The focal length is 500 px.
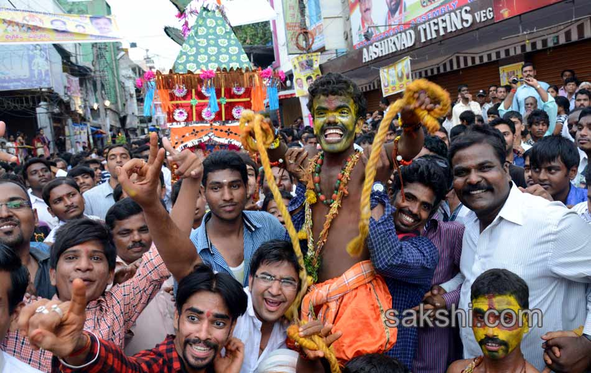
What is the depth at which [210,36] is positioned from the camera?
721 centimetres

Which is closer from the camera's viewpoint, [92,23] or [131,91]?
[92,23]

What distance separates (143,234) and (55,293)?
72 centimetres

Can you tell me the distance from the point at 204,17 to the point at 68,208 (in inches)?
158

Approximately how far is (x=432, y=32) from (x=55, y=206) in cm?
1061

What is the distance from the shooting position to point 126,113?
163 ft

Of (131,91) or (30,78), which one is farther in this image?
(131,91)

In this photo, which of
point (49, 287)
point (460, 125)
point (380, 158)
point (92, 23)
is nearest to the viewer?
point (380, 158)

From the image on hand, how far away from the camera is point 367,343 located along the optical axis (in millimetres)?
2189

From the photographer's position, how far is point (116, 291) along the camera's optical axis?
2.41m

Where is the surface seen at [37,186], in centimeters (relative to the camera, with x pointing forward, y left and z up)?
(604, 310, 0)

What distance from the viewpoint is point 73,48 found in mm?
26938

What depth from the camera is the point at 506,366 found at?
2.08 metres

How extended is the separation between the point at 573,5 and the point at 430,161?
792cm

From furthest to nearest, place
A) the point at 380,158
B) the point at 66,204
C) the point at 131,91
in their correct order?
the point at 131,91 → the point at 66,204 → the point at 380,158

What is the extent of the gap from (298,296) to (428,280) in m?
0.61

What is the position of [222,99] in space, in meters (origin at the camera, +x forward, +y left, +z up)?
(7.21, 1.05, 1.24)

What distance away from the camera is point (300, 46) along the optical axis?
75.7 feet

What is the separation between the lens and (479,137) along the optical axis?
2.43m

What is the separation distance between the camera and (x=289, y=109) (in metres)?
28.8

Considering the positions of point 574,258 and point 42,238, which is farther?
point 42,238

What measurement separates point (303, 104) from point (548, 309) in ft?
45.4

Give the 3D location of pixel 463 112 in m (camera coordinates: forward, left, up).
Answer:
(7.20, -2.41, 1.05)
